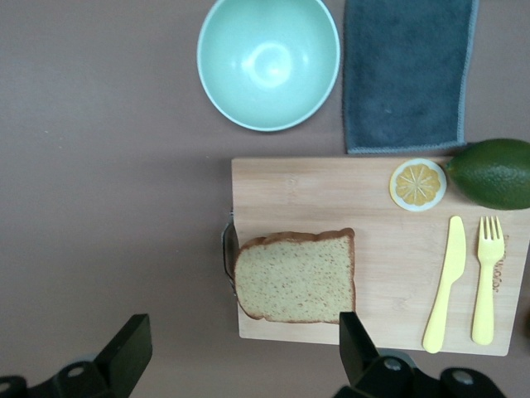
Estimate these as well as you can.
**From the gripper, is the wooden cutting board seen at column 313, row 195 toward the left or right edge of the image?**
right

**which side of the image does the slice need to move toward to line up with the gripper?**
left

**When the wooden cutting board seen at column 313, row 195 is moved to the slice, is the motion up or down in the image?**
down

